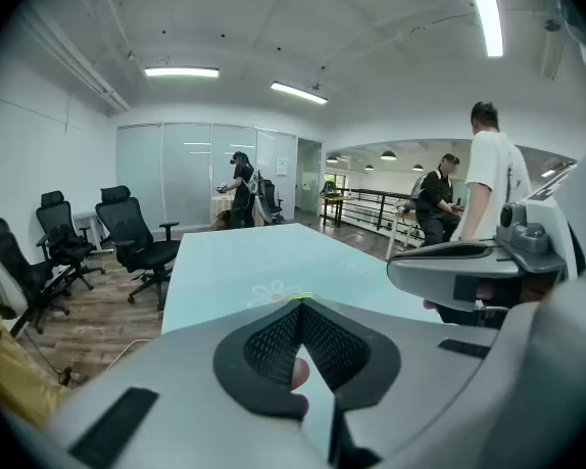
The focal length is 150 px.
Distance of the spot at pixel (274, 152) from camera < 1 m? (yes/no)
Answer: no
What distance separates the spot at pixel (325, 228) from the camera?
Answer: approximately 3.70 m
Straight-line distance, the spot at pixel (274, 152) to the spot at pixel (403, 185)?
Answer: approximately 3.48 m
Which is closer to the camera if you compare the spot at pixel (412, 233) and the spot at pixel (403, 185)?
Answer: the spot at pixel (412, 233)
